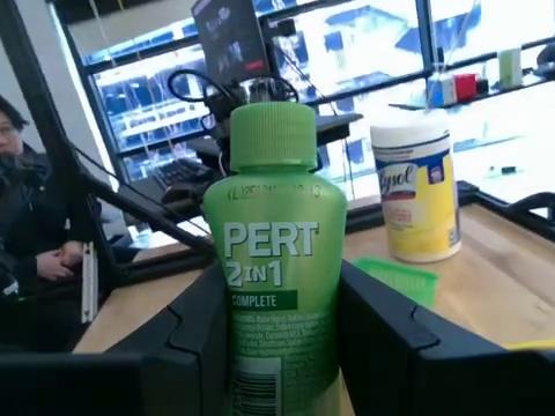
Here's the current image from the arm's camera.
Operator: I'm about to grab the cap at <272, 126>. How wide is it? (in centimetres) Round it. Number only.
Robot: 2
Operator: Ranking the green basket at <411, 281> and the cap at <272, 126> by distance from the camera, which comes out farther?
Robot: green basket
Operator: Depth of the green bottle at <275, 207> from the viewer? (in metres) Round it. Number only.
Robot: 0.09
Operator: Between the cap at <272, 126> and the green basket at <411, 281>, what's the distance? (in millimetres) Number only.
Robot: 417
